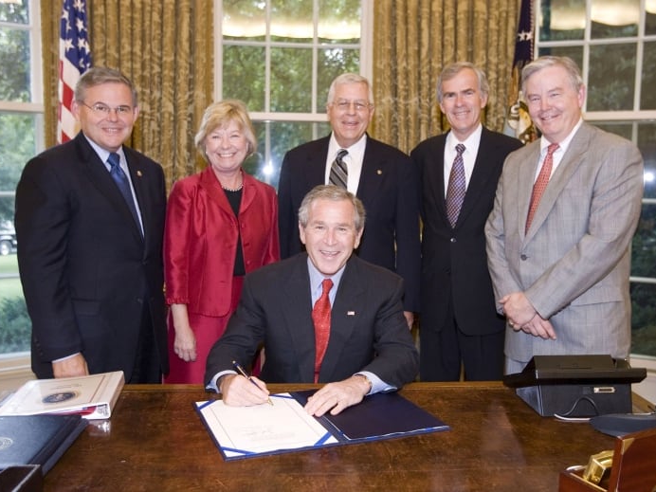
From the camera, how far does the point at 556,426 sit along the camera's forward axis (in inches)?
62.2

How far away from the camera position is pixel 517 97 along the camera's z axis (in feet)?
13.6

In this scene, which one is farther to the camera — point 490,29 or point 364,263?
point 490,29

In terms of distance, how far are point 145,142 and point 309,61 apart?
136 centimetres

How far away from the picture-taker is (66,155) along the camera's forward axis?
2323 mm

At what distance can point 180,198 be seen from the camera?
2656mm

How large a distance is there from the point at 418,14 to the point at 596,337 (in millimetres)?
2889

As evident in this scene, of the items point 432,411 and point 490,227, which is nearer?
point 432,411

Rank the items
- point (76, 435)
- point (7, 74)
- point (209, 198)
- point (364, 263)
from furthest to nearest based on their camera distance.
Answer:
point (7, 74), point (209, 198), point (364, 263), point (76, 435)

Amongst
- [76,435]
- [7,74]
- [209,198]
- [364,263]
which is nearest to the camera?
[76,435]

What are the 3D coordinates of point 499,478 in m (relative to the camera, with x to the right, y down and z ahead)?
(0.36, 0.48, 1.29)

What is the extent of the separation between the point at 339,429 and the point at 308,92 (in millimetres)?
3554

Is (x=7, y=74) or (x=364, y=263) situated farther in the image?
(x=7, y=74)

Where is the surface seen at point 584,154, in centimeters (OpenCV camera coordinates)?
(95, -34, 229)

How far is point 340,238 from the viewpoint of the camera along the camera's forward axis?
2.12 m

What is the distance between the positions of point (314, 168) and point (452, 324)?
3.22 ft

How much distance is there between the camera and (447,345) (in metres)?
2.88

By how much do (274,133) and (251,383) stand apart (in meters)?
3.23

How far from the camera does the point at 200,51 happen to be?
4.24m

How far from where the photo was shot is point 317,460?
136cm

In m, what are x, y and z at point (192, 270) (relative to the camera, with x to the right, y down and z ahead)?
(-0.57, 0.10, 2.66)

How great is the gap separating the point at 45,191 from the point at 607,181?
2016 mm

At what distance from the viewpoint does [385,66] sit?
434 centimetres
